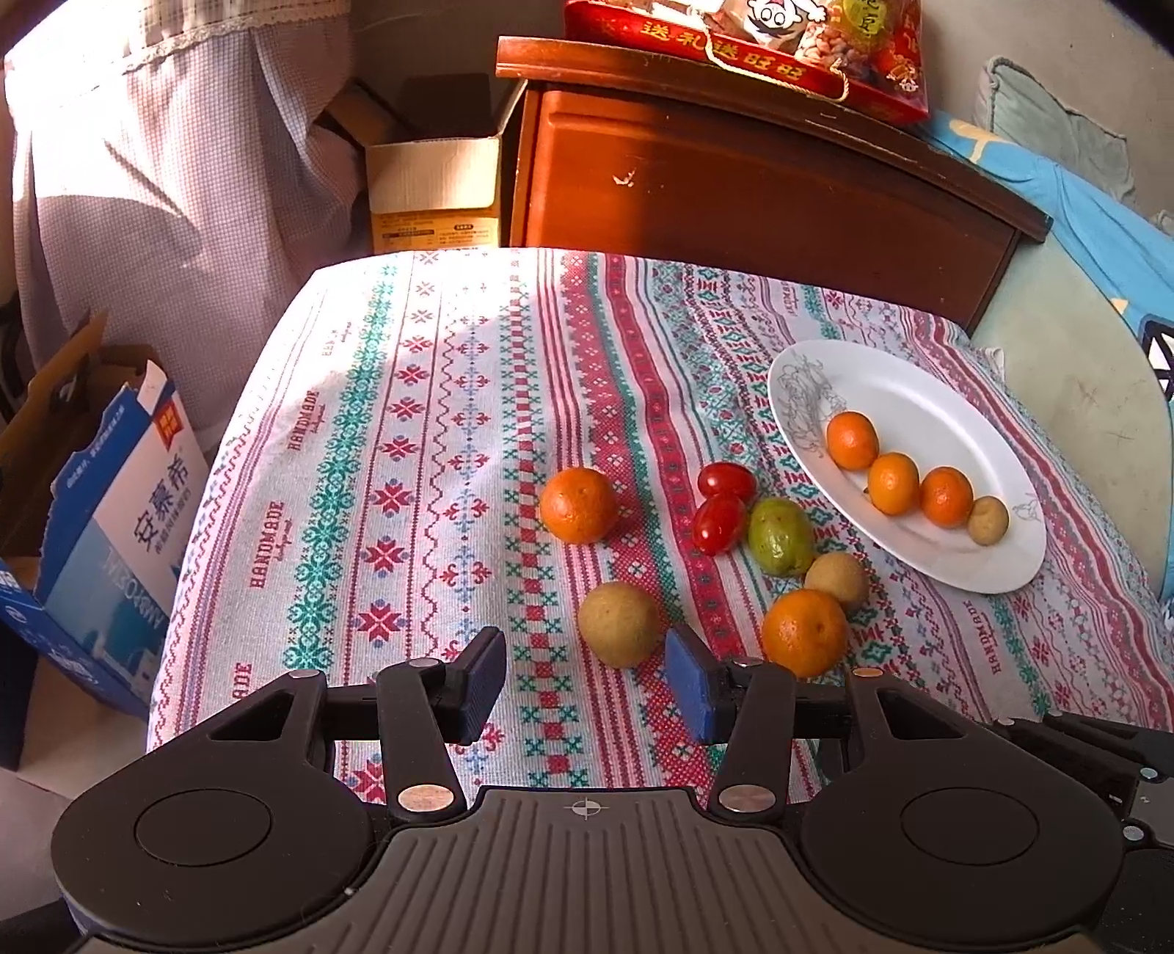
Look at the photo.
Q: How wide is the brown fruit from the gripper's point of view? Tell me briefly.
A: Approximately 27 millimeters.
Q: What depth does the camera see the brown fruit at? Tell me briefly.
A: Estimated at 171 millimeters.
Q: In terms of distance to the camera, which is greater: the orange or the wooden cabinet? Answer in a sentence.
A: It would be the wooden cabinet.
